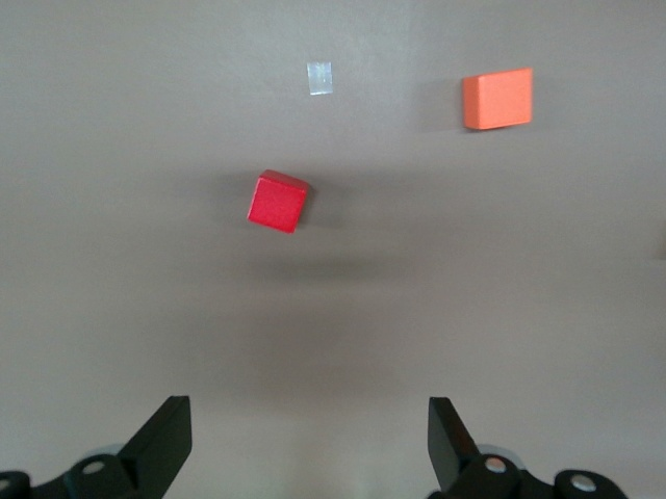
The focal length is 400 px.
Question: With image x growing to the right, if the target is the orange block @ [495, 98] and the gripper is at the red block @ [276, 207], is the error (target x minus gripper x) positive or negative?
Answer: Positive

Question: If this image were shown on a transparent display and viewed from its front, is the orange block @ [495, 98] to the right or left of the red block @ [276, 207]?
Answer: Right

